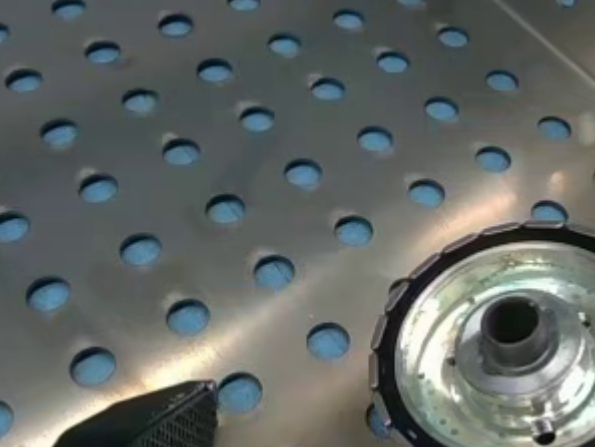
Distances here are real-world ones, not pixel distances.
point (75, 191) ↔ point (83, 47) distance: 3.8 centimetres
distance from camera to point (83, 47): 16.9 centimetres
point (263, 125) camera distance: 15.2 centimetres
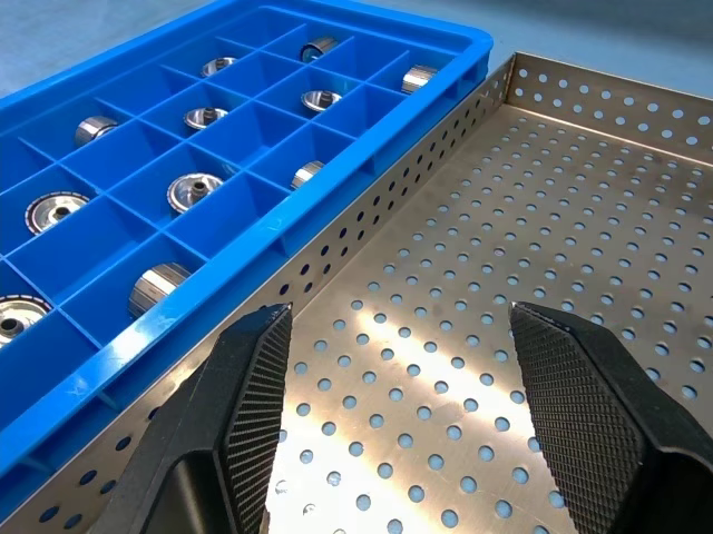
point (274, 30) ↔ point (293, 58) distance: 4.1 centimetres
distance from camera to point (264, 122): 31.2 centimetres
point (293, 58) camera distance: 37.9 centimetres
